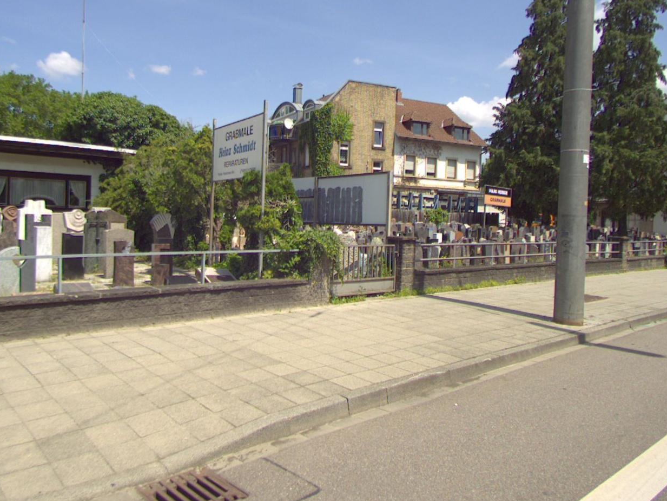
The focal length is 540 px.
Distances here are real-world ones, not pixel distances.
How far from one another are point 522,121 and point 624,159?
6171mm

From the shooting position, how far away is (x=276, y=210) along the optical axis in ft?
29.3

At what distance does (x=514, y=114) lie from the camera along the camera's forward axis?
34.2 metres

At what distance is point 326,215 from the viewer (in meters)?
11.6

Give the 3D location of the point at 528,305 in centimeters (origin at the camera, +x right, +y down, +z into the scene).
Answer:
(328, 89, 969)

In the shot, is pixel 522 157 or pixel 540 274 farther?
pixel 522 157

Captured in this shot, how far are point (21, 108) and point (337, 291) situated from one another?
267ft

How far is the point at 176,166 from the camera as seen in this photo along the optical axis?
1022 cm

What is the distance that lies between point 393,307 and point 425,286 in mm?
2057

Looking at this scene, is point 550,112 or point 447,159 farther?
point 447,159

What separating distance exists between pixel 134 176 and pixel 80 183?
3843mm

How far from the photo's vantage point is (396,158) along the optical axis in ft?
149

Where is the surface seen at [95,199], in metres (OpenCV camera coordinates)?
(-6.87, -1.41, 14.76)

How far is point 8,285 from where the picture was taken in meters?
7.26

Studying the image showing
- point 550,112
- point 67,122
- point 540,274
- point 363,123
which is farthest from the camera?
point 363,123

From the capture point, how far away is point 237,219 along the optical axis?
336 inches

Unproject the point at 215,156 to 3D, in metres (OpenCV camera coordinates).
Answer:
(-2.30, -1.76, 10.19)

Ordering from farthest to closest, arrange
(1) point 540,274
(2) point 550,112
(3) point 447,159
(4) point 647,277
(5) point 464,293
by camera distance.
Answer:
(3) point 447,159 → (2) point 550,112 → (4) point 647,277 → (1) point 540,274 → (5) point 464,293

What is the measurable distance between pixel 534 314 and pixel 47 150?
13223 millimetres

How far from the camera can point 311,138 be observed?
4178 cm

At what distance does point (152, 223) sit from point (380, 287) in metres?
4.50

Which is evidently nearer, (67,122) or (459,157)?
(67,122)

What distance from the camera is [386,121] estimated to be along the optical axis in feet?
146
